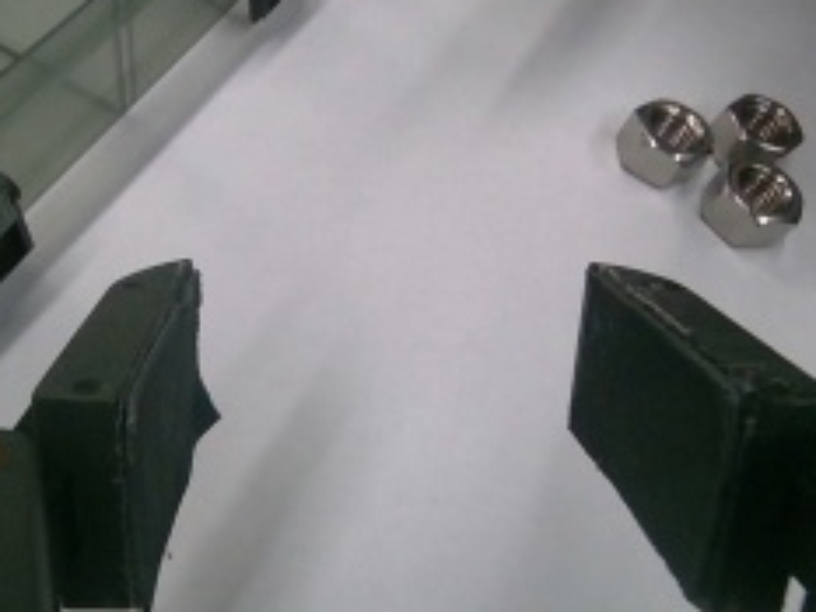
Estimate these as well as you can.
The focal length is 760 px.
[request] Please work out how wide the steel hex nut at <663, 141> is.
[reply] Approx. 2.1cm
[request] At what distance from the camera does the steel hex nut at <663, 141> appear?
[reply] Approx. 20.2cm
